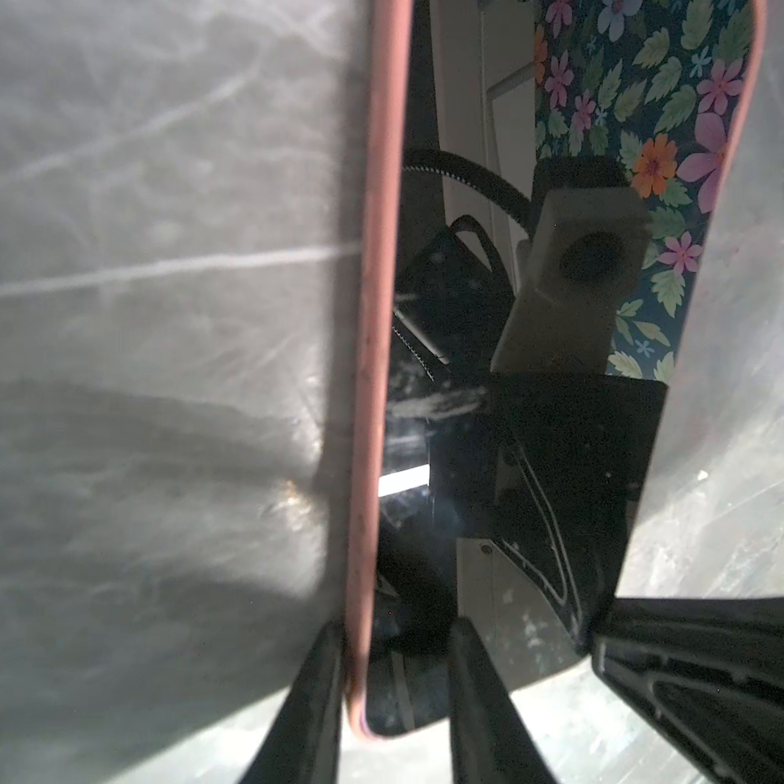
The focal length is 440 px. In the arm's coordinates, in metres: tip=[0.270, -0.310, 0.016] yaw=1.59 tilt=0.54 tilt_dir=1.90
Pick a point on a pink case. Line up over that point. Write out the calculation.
Pink case: at (374, 301)
Going straight down, the gripper lands at: (397, 649)
Offset right in the image ≈ -0.005 m
Offset up in the image ≈ 0.068 m
Image right, in the arm's axes = (cos(yaw), sin(yaw)) = (cos(1.59), sin(1.59)) = (-0.019, 1.000)
Image up, in the arm's axes = (-sin(yaw), cos(yaw)) = (-1.000, -0.019)
Move = offset right × image right + offset up × image up = -0.005 × (-0.019, 1.000) + 0.068 × (-1.000, -0.019) = (-0.068, -0.006) m
Goal = tip + move = (0.270, -0.310) + (-0.068, -0.006) = (0.202, -0.316) m
Distance to move = √((-0.068)² + (-0.006)²) = 0.068 m
Lined up before moving (within 0.02 m)? 0.068 ≥ 0.02, so no
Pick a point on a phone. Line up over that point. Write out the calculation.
Phone: at (409, 432)
Going straight down, the gripper lands at: (397, 649)
Offset right in the image ≈ 0.002 m
Offset up in the image ≈ 0.047 m
Image right, in the arm's axes = (cos(yaw), sin(yaw)) = (cos(1.59), sin(1.59)) = (-0.019, 1.000)
Image up, in the arm's axes = (-sin(yaw), cos(yaw)) = (-1.000, -0.019)
Move = offset right × image right + offset up × image up = 0.002 × (-0.019, 1.000) + 0.047 × (-1.000, -0.019) = (-0.047, 0.001) m
Goal = tip + move = (0.270, -0.310) + (-0.047, 0.001) = (0.223, -0.309) m
Distance to move = √((-0.047)² + 0.001²) = 0.047 m
Lined up before moving (within 0.02 m)? 0.047 ≥ 0.02, so no
